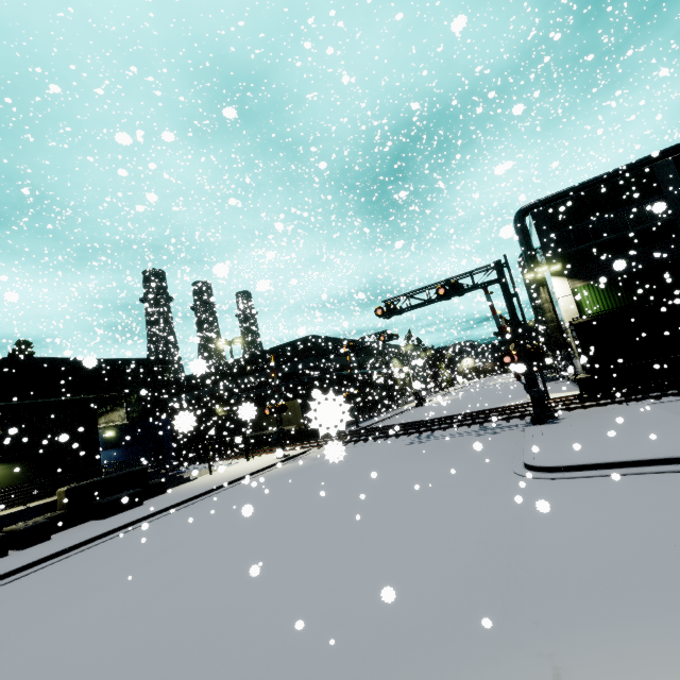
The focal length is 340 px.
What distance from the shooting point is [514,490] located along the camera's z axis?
31.8 ft

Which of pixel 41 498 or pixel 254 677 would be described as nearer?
pixel 254 677

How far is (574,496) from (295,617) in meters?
7.10

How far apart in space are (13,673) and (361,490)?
9.59m

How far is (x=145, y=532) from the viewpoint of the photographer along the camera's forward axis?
44.1ft

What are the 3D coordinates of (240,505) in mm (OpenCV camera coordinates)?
(-4266, 7095, 14602)

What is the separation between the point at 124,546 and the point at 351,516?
849cm

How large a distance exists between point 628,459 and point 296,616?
9486 mm

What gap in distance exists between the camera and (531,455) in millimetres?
11773

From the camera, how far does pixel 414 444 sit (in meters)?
20.3

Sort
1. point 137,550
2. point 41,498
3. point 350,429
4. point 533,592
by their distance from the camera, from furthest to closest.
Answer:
point 350,429, point 41,498, point 137,550, point 533,592

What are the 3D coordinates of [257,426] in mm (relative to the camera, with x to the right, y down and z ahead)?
(-8567, 9010, 35375)

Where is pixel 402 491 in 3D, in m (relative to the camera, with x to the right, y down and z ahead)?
(2.15, 5.25, 11.78)

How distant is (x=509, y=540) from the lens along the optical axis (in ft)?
23.0

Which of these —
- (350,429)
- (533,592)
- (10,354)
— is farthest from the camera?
(10,354)

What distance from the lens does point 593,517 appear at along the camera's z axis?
7.19m

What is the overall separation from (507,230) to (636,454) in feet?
31.9

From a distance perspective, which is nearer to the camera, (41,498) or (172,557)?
(172,557)

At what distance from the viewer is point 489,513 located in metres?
8.47

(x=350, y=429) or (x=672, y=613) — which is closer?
(x=672, y=613)

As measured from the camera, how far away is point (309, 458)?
23516mm

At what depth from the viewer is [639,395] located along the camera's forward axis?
19984mm

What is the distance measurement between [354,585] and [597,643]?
12.7ft
